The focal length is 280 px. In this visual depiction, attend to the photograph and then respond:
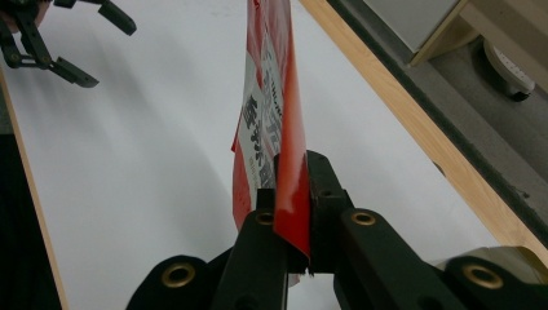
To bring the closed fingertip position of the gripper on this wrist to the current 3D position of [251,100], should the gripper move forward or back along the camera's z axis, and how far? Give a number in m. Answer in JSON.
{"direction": "forward", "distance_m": 0.050}

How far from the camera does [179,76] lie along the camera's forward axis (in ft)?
1.374

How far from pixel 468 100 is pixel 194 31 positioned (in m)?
1.519

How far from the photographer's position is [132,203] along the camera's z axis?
1.054 feet

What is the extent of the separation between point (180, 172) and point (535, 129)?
6.055 feet

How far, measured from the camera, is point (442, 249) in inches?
14.58

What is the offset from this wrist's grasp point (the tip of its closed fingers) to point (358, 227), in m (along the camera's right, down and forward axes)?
(0.012, 0.010, -0.044)

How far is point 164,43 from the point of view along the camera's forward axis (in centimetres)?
44.4

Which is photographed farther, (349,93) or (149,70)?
(349,93)

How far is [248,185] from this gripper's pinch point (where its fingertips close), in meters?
0.066

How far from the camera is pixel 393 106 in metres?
0.502

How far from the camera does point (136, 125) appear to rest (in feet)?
1.207

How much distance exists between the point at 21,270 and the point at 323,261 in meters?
0.430

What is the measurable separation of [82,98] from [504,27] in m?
1.460

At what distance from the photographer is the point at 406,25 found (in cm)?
142.3

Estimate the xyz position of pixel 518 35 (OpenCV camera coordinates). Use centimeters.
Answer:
(95.9, -46.8, 108.5)

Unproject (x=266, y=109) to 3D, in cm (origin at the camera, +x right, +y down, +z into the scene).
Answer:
(-0.3, -2.0, 12.3)

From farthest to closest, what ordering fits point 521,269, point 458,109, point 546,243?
1. point 458,109
2. point 546,243
3. point 521,269

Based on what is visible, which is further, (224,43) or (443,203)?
(224,43)

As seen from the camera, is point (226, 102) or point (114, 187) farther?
point (226, 102)

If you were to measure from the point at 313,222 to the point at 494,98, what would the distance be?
6.156 ft

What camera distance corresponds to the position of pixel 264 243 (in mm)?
65

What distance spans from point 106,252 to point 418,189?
0.407m

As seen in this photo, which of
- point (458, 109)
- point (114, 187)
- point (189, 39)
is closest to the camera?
point (114, 187)

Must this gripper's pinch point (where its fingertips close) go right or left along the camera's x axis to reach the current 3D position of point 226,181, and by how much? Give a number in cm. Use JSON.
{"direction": "left", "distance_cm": 6.7}

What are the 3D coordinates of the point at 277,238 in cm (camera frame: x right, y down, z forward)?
(0.1, 2.0, 6.7)

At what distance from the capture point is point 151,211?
0.321 m
